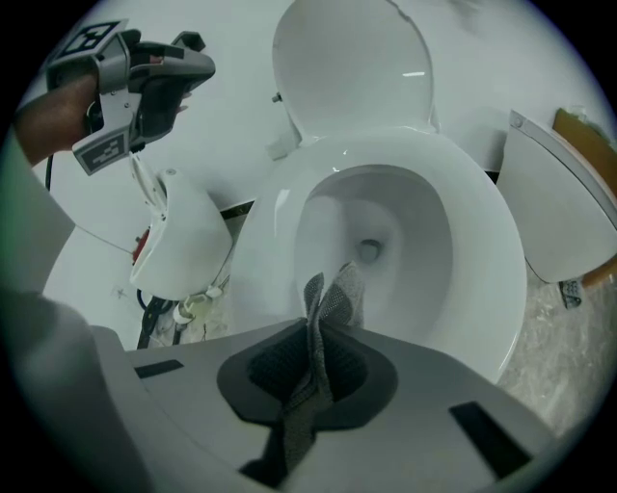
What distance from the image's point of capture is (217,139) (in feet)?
2.13

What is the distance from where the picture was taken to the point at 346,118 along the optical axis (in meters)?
0.29

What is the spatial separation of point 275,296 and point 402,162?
0.30 metres

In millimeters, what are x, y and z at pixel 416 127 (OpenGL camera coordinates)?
(237, 272, -235)

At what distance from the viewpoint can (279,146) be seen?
68.9 cm

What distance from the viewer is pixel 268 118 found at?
1.868ft

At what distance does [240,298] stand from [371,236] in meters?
0.40

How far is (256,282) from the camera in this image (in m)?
0.15

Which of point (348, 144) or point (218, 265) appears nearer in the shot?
point (348, 144)

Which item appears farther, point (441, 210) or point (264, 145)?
point (264, 145)

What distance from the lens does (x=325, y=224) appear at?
0.37m

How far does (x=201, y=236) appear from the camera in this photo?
0.72m

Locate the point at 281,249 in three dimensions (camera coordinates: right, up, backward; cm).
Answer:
(-4.1, -0.4, -18.7)

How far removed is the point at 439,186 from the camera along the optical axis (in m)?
0.17

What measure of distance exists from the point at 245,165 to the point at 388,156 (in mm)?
855

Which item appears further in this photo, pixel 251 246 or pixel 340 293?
pixel 251 246

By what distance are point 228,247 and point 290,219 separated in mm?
924
